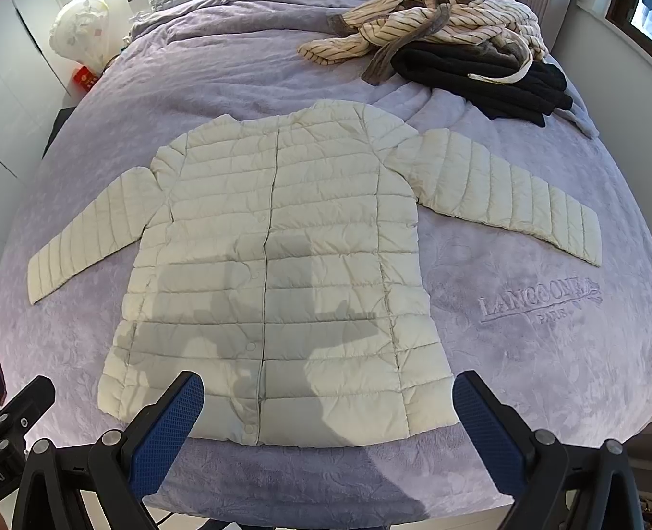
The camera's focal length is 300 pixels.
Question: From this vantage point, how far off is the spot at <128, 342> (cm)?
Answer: Approximately 30.4 centimetres.

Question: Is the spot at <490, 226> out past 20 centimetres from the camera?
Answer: yes

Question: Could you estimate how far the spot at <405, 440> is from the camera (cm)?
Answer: I'd estimate 25.3 centimetres.

